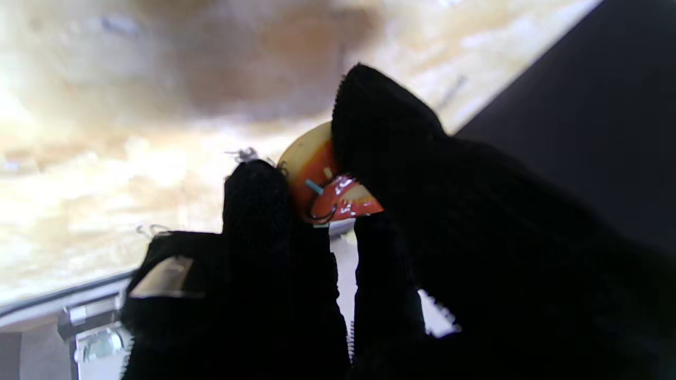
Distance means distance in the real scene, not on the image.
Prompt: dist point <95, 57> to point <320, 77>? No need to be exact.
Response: around 0.08 m

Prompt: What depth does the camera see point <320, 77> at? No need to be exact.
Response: around 0.13 m

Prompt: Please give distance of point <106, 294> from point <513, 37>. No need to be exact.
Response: around 0.49 m

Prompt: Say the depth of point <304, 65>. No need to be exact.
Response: around 0.12 m

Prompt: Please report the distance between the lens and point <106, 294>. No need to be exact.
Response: around 0.38 m

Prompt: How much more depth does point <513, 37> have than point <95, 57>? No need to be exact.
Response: around 0.05 m

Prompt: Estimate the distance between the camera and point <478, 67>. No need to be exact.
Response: around 0.16 m

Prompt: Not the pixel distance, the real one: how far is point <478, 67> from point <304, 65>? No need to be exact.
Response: around 0.10 m

